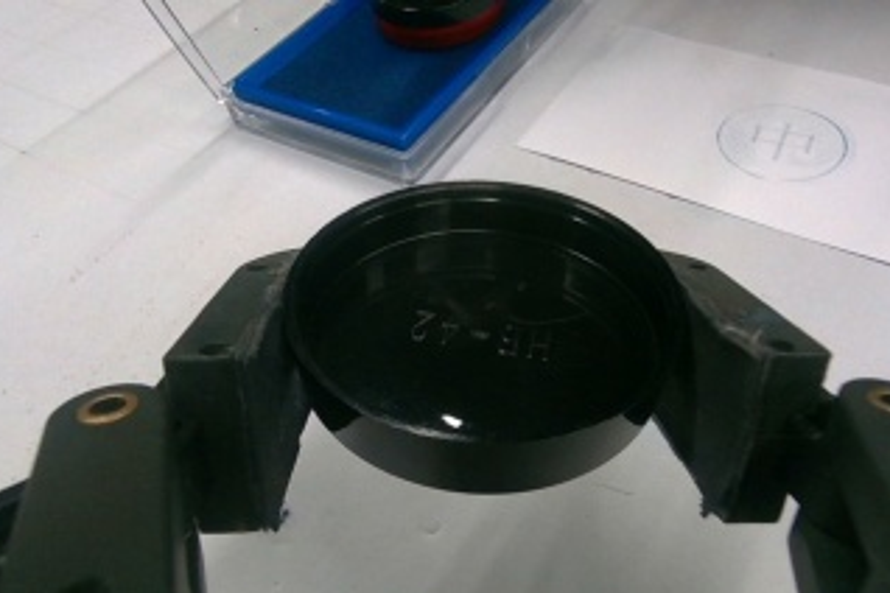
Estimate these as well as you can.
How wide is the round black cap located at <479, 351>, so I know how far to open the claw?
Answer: 2.3 in
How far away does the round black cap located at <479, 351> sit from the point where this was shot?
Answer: 4.0 in
